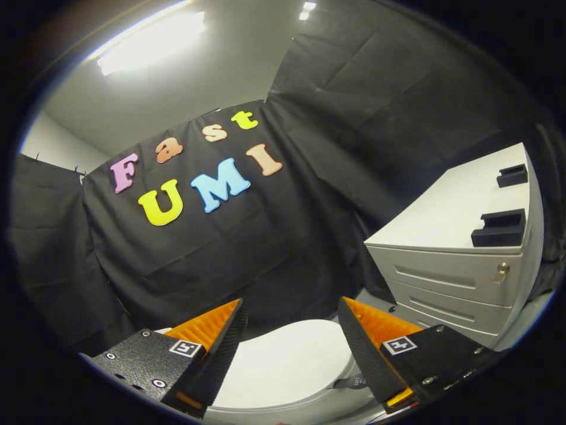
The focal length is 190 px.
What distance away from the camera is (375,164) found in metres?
0.886

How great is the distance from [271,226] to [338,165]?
0.574m

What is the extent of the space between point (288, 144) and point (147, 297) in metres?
1.475

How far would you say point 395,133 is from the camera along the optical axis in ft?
2.331

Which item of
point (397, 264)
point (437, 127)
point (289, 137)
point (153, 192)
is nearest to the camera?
point (397, 264)

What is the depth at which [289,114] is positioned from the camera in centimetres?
127.6

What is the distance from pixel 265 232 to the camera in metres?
1.120

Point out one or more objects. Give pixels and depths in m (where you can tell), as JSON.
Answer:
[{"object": "closed white toilet lid", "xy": [289, 365]}, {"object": "pale drawer cabinet", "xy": [454, 277], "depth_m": 0.214}]

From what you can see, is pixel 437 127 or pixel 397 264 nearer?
pixel 397 264

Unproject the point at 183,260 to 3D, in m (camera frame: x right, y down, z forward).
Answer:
(-0.574, 0.307, 0.974)

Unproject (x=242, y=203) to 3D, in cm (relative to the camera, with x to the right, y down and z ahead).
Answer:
(-24.9, -6.5, 117.0)

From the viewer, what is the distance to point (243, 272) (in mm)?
1014

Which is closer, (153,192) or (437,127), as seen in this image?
(437,127)

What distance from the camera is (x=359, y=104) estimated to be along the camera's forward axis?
0.778m

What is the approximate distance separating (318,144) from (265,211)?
0.589m

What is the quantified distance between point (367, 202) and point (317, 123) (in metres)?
0.645

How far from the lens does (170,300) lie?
851 mm

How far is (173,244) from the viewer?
0.998 m
